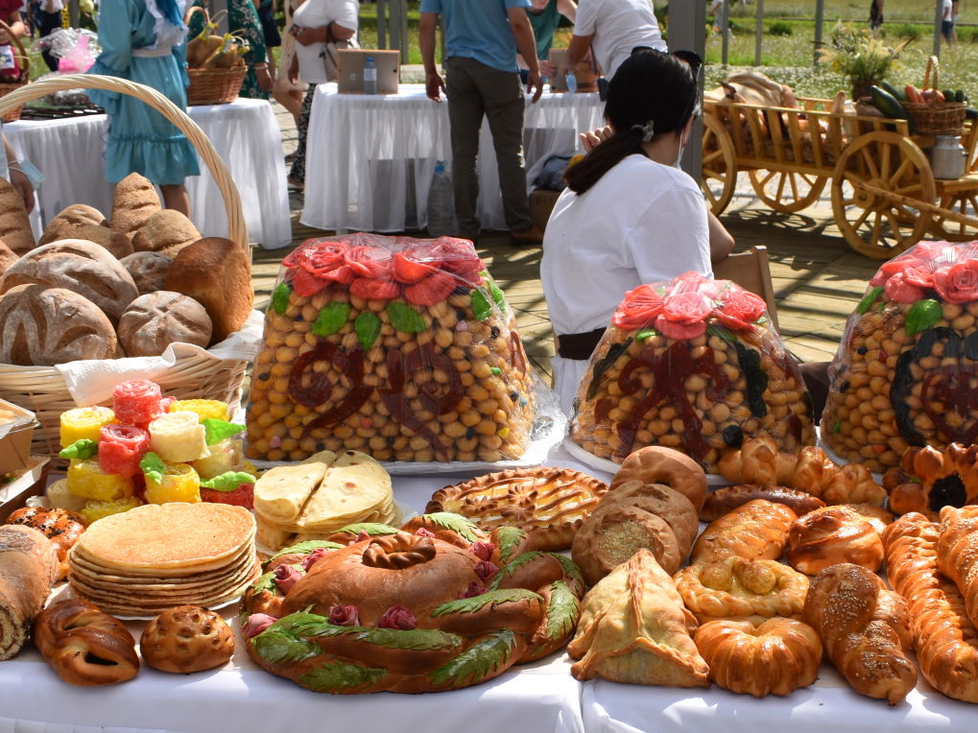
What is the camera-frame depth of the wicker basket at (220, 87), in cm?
668.4
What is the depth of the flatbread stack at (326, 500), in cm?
185.1
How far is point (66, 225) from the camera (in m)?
2.94
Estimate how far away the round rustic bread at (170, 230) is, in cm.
296.5
